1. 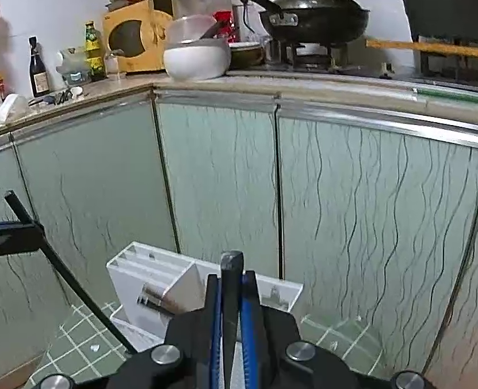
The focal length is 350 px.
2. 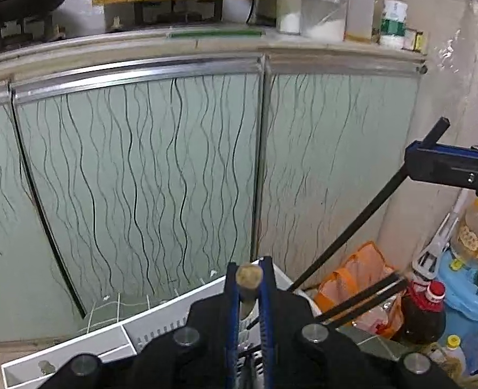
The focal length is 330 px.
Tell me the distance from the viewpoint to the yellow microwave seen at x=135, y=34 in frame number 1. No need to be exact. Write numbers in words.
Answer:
one thousand two hundred twenty-two millimetres
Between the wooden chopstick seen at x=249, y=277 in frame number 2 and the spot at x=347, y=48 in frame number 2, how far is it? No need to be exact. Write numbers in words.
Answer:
six hundred twenty-five millimetres
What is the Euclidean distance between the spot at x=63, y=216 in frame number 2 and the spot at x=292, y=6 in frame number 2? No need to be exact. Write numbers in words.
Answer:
six hundred fifty-seven millimetres
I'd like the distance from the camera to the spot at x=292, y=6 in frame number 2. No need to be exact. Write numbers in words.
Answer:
six hundred forty-seven millimetres
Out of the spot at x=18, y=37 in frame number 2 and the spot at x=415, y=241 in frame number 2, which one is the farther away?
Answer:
the spot at x=415, y=241 in frame number 2
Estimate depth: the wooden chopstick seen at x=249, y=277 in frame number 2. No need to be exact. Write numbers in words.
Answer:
one hundred seven millimetres
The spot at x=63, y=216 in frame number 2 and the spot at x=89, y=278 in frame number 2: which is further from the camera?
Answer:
the spot at x=89, y=278 in frame number 2
